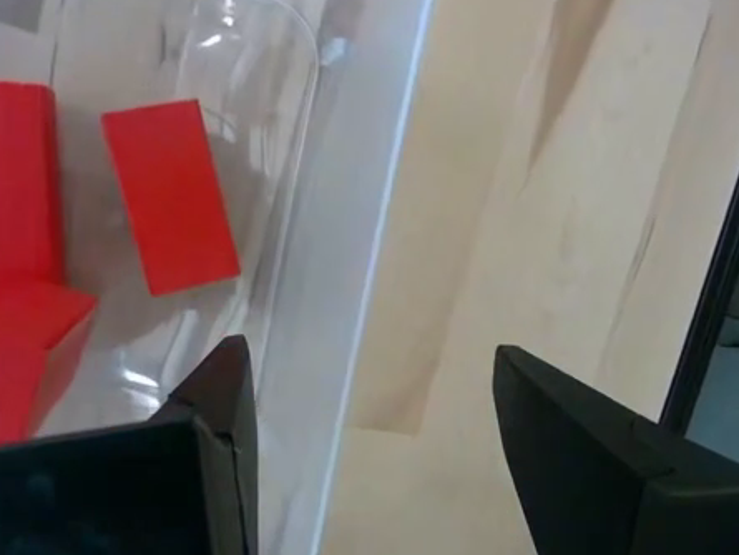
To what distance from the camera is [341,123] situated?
207 millimetres

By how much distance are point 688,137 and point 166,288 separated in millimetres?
249

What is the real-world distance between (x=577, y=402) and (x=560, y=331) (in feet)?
0.624

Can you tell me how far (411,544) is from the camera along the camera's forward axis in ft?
0.820

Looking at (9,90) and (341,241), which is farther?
(341,241)

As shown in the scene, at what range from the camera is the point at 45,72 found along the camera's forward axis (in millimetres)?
175

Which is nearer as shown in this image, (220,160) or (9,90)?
(9,90)

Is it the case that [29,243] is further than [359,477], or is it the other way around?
[359,477]

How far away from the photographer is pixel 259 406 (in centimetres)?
21.6

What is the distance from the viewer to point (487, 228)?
0.235 metres

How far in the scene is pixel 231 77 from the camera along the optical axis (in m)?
0.193

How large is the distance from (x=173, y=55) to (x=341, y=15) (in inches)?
2.47

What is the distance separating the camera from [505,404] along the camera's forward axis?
0.096 metres

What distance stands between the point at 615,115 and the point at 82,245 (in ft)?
0.754

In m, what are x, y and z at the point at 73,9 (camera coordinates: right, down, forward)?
(-0.096, -0.087, 0.175)

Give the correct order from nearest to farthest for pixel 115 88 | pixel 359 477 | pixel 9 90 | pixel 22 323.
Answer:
pixel 22 323 → pixel 9 90 → pixel 115 88 → pixel 359 477

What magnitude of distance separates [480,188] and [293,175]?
8.1 cm

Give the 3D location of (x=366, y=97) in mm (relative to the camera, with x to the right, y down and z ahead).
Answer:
(-1, -70, 209)

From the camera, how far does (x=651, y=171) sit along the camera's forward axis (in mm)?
257

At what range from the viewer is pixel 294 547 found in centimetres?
23.1

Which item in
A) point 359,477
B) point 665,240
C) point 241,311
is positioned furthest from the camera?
point 665,240

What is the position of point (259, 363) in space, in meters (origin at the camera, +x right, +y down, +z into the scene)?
(-0.043, 0.034, 0.213)

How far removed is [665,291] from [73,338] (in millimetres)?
264
